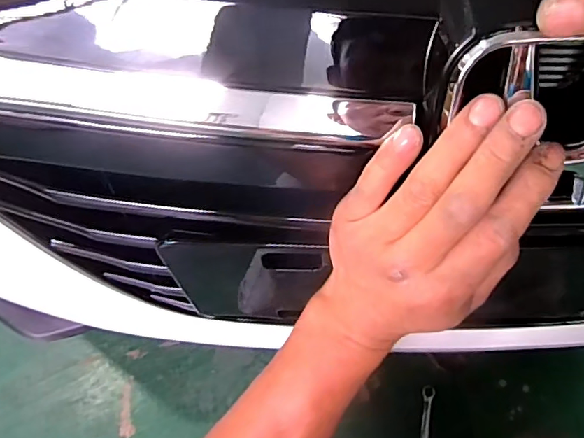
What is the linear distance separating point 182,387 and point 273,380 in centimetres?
67.5

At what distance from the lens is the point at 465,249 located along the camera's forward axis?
0.734 ft

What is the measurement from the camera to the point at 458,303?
23.9 centimetres

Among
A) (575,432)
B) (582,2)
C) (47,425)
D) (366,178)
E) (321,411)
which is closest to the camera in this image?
(582,2)

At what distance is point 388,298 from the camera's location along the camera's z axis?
0.842 ft

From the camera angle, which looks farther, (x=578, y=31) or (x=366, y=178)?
(x=366, y=178)

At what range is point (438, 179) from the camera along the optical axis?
0.713ft

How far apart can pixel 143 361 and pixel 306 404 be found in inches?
28.33

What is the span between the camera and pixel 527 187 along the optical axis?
8.35 inches

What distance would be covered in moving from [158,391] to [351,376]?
71.4 cm

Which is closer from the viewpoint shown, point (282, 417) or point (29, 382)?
point (282, 417)

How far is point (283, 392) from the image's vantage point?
1.006 feet

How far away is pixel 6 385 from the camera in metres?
0.962

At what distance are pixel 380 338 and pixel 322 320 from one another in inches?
1.49

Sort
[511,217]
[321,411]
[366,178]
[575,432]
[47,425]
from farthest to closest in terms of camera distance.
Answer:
[47,425] > [575,432] > [321,411] > [366,178] > [511,217]

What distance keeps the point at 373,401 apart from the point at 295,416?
613 mm

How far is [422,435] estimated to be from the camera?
0.836 m

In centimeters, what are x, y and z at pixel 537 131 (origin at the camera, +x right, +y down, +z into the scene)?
(10.2, -3.6, 19.9)

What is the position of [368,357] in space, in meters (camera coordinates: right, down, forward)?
(0.046, 0.083, 0.296)

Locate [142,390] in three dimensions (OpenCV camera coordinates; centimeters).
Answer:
(-26.1, 30.5, 92.6)

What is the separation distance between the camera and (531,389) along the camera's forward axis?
85.0 centimetres

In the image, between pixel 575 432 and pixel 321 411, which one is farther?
pixel 575 432

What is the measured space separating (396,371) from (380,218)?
697 millimetres
